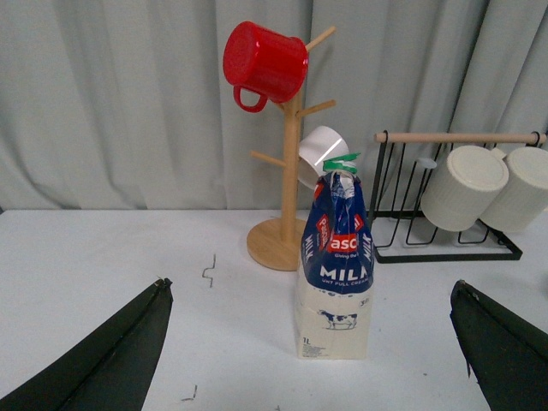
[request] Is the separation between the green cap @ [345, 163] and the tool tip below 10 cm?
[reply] No
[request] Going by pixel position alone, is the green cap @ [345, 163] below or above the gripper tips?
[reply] Above
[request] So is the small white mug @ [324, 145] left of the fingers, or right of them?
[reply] Right
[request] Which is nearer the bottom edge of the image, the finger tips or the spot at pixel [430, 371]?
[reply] The spot at pixel [430, 371]
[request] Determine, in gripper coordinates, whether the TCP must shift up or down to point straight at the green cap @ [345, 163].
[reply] Down
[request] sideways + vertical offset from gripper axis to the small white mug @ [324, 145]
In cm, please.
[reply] Right by 6.1 cm, then down by 8.9 cm
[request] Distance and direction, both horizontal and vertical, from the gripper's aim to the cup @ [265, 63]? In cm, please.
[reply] Left by 1.7 cm, then up by 2.6 cm
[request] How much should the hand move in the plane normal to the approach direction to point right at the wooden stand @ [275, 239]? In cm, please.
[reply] Left by 0.6 cm, then down by 23.4 cm
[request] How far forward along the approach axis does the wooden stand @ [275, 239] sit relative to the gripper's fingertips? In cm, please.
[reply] Approx. 36.1 cm
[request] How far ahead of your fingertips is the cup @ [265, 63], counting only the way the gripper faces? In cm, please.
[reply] Approx. 29.7 cm
